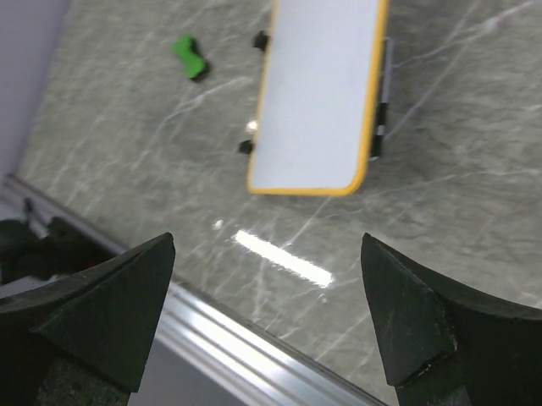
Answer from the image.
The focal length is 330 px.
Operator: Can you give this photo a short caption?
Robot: A gripper hovers over a grey veined surface with a yellow-edged white board and a small green object on it.
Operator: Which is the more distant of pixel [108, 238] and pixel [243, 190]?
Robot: pixel [108, 238]
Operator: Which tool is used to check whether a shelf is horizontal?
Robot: A spirit level
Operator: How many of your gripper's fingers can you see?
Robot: Two fingers
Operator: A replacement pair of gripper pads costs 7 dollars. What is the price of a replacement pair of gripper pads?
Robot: A replacement pair of gripper pads costs 7 dollars.
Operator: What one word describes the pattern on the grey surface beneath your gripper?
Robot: Marbled
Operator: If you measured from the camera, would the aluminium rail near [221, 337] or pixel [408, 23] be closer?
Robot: pixel [408, 23]
